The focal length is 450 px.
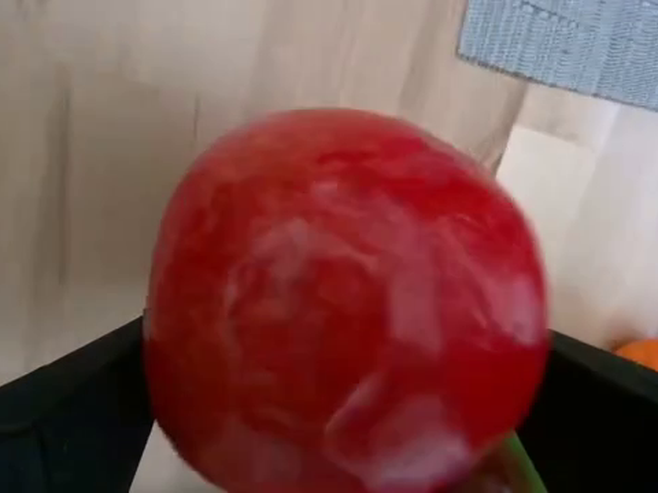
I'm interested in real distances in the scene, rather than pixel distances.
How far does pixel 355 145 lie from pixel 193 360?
0.04m

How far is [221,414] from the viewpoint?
0.217 ft

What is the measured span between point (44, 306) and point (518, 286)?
0.11 meters

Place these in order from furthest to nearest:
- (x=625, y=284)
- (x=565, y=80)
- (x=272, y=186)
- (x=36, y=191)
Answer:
(x=625, y=284)
(x=565, y=80)
(x=36, y=191)
(x=272, y=186)

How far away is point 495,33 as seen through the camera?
0.14m

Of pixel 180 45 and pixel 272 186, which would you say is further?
pixel 180 45

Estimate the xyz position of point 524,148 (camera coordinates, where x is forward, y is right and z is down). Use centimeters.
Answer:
(16.2, 6.8, -3.4)

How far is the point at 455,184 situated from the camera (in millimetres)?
69

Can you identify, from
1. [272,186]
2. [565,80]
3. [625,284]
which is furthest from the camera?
[625,284]

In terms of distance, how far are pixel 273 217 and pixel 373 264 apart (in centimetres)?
1.5

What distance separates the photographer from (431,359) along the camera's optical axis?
6.5 cm

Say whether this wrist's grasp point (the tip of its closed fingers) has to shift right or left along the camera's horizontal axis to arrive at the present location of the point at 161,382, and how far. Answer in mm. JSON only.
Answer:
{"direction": "left", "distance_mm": 29}

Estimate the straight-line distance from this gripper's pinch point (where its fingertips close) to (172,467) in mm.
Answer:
87

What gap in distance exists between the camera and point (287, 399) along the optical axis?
0.211ft

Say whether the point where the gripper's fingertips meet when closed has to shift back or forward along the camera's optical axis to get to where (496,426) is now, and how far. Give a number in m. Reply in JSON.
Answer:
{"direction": "back", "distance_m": 0.037}

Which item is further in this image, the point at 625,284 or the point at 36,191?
the point at 625,284

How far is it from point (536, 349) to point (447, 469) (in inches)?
0.96

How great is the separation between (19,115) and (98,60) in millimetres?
22

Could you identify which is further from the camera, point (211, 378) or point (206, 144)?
point (206, 144)

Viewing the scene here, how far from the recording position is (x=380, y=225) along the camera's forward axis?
0.06 metres

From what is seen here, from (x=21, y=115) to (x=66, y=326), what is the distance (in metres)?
0.06

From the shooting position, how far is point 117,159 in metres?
0.11

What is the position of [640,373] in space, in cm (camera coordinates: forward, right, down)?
(7.7, 5.1, 2.1)

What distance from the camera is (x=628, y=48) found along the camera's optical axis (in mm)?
166

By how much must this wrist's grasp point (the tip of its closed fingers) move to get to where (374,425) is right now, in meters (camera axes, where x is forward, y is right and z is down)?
(-0.044, 0.005, 0.007)

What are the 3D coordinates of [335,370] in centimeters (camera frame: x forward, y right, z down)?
(6.3, 0.1, 1.8)

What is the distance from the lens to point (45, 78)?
0.10 m
